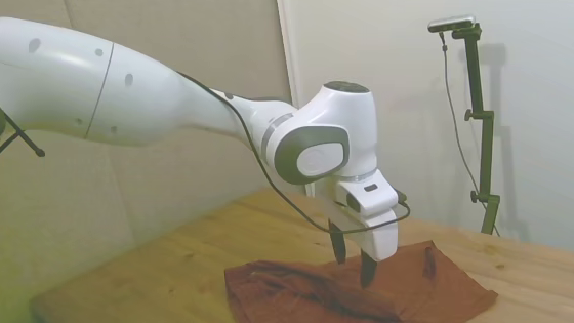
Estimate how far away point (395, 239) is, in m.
0.589
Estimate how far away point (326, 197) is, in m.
0.701
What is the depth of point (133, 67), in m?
0.403
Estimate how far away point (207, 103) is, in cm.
55.6
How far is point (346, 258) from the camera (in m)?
0.742
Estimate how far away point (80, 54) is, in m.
0.383
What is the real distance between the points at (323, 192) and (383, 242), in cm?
17.0
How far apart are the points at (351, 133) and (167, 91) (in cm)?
24.8
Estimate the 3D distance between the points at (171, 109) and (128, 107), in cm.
5.0
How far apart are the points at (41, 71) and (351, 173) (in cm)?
38.8
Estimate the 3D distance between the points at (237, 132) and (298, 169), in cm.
13.4
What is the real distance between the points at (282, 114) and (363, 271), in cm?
29.3
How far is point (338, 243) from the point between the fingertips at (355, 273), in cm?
5.9
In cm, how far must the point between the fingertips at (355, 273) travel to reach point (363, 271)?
6.1
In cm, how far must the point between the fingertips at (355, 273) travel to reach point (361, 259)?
7.3
